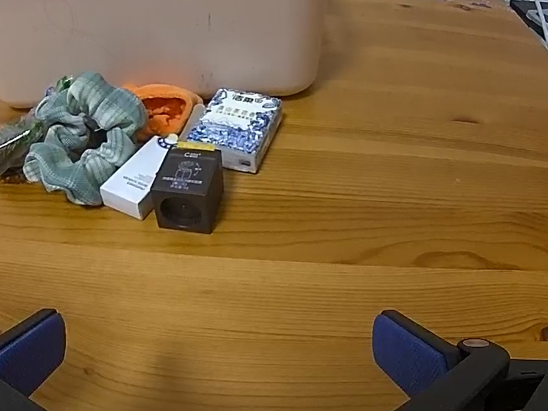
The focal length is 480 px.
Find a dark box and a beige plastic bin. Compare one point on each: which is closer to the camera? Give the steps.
Dark box: pixel (187, 185), depth ≈ 26.6 cm
Beige plastic bin: pixel (201, 2), depth ≈ 30.3 cm
Comparison: 26.6 < 30.3
Answer: dark box
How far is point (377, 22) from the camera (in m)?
0.486
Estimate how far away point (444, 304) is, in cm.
23.9
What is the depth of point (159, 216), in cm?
28.2
